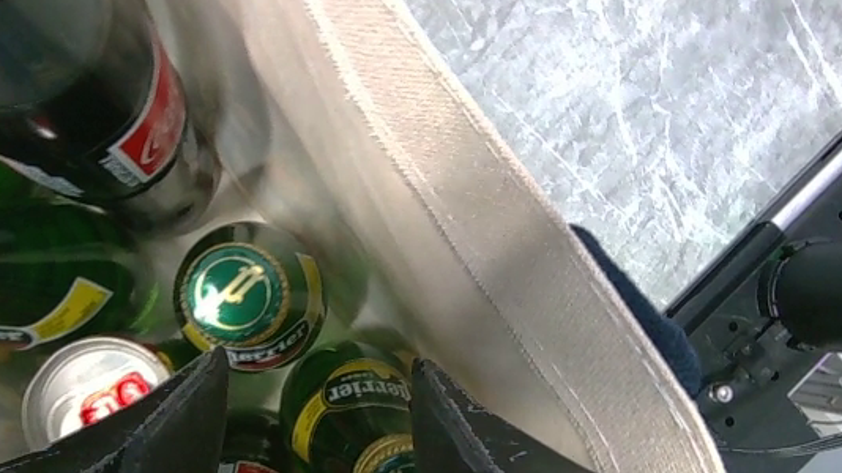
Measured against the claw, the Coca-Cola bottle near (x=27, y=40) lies left.
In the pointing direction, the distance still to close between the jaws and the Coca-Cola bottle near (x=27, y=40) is 5 cm.
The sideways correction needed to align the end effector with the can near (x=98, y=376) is 8 cm left.
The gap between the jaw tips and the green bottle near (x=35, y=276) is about 12 cm.
